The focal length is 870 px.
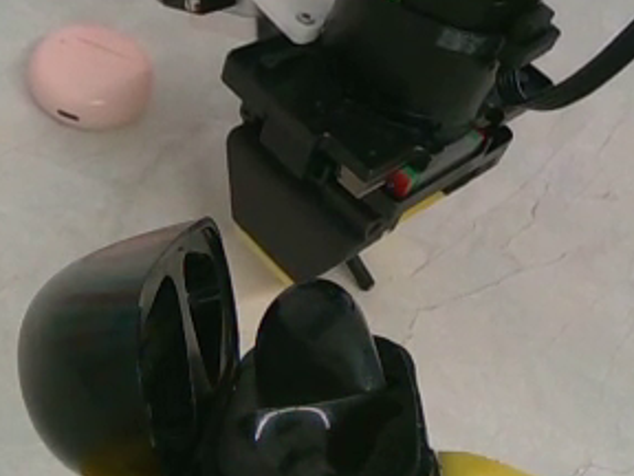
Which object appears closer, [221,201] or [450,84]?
[450,84]

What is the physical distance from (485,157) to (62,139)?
167 millimetres

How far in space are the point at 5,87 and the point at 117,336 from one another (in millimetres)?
311

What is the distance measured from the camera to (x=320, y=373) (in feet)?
0.26

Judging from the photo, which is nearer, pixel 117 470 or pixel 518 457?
pixel 117 470

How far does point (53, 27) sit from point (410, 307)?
0.20 metres

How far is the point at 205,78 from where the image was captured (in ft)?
1.28

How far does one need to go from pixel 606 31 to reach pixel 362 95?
328mm

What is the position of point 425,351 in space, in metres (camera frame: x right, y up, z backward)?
(0.042, -0.044, -0.340)

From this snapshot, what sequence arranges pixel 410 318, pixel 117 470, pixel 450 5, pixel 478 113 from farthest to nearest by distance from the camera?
pixel 410 318 → pixel 478 113 → pixel 450 5 → pixel 117 470

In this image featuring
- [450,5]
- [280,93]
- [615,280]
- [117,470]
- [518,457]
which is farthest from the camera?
[615,280]

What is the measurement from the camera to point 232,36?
41.3cm

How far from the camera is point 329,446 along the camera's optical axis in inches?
2.91

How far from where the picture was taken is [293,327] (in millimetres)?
84

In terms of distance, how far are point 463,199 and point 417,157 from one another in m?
0.15

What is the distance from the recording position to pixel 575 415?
1.134 ft

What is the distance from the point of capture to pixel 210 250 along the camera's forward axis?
98mm

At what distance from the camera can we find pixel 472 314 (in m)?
0.36

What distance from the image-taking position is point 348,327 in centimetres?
8.5

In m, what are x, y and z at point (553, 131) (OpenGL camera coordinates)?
(0.124, 0.056, -0.452)

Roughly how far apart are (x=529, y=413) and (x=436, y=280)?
0.210 ft

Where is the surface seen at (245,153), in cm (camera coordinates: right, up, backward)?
(-2.4, 2.8, -28.8)

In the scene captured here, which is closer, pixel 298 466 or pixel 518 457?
pixel 298 466
